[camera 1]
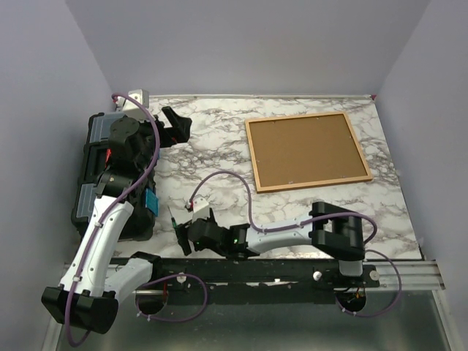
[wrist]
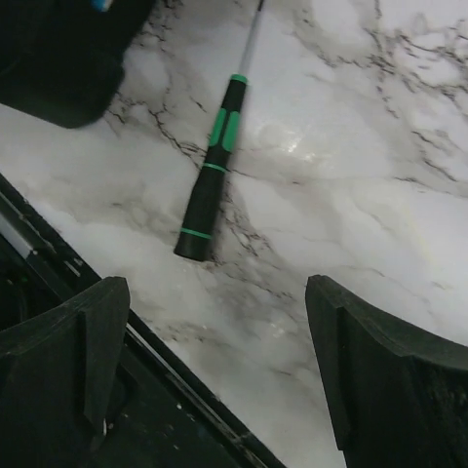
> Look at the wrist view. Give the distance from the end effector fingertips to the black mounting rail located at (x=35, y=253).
~0.149 metres
